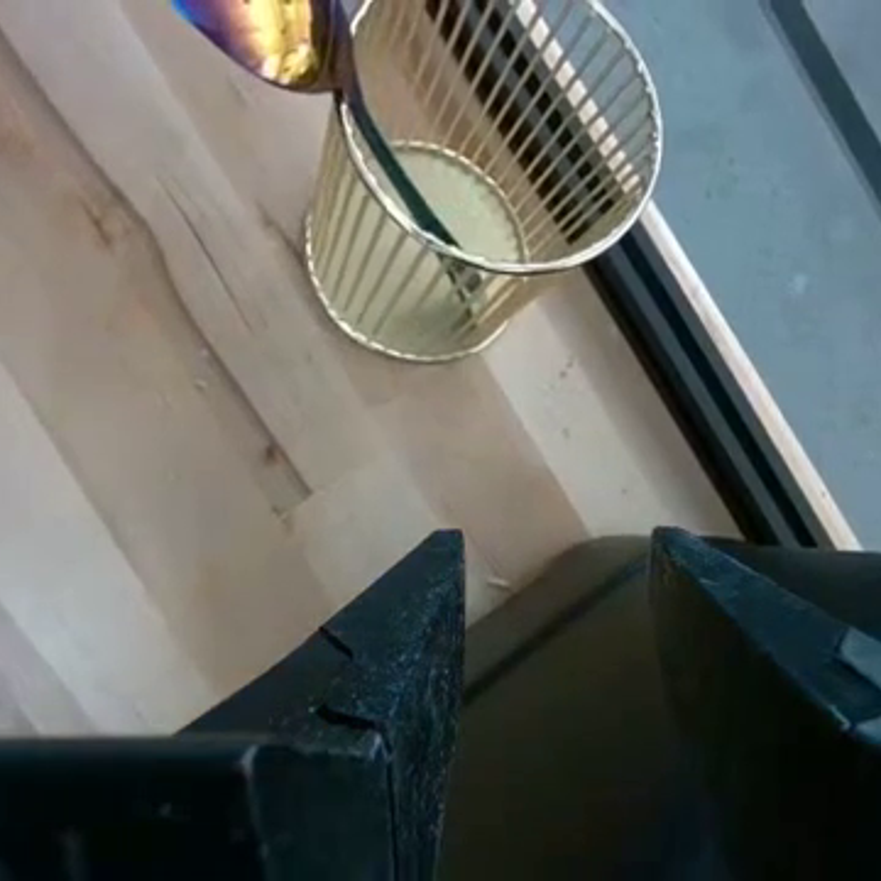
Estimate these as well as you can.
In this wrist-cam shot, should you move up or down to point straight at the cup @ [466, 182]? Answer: up
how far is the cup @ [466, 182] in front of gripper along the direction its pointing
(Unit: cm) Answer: approx. 20.2 cm
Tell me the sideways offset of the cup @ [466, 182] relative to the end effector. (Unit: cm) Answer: left 2.4 cm
